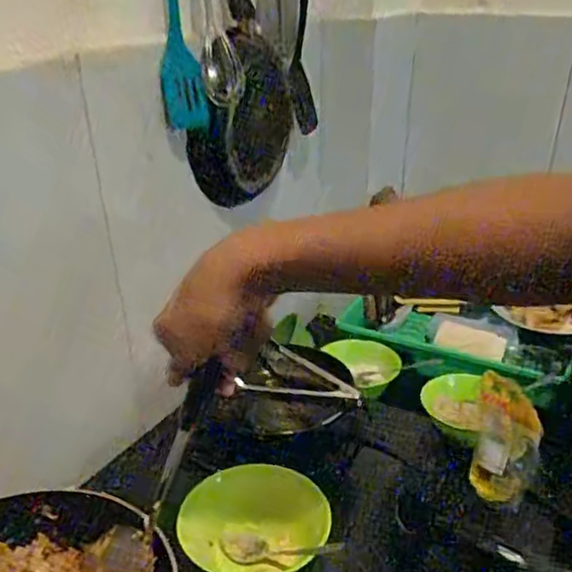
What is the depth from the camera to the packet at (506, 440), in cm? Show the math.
Edges: (511, 380), (496, 505)
Physical span across the line of sight ≈ 17.3 cm
Span in the image = √((511 - 496)² + (505 - 380)²) = 126 px
Focal length ≈ 620 px
Depth = focal length · physical span / span in the image = 620 · 17.3 / 126 = 85.1 cm
